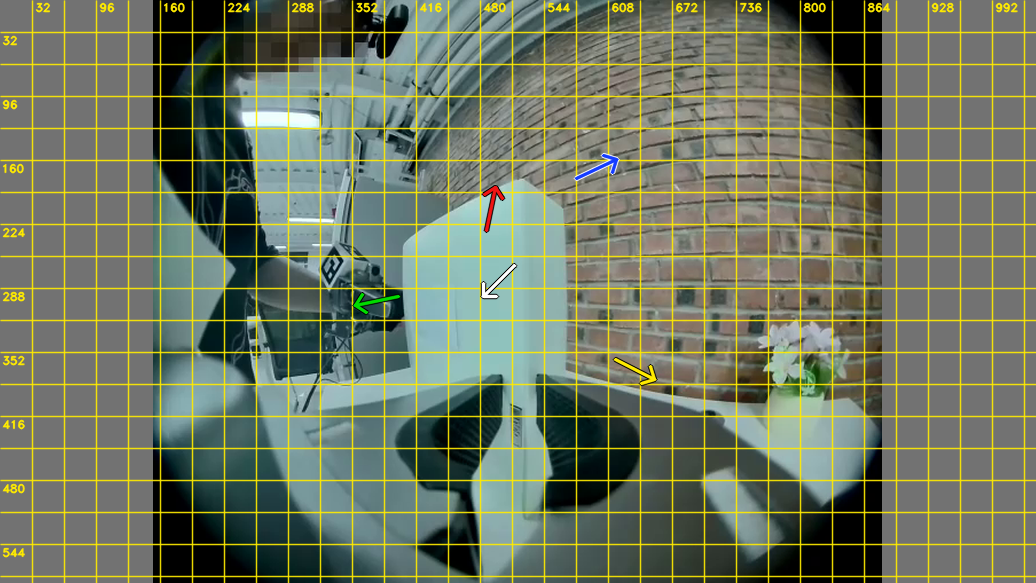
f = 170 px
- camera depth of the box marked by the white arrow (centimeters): 11.8
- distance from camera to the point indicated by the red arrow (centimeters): 71.1
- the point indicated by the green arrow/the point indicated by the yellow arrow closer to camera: point indicated by the green arrow
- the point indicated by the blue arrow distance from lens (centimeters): 37.2
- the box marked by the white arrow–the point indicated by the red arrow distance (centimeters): 76.4
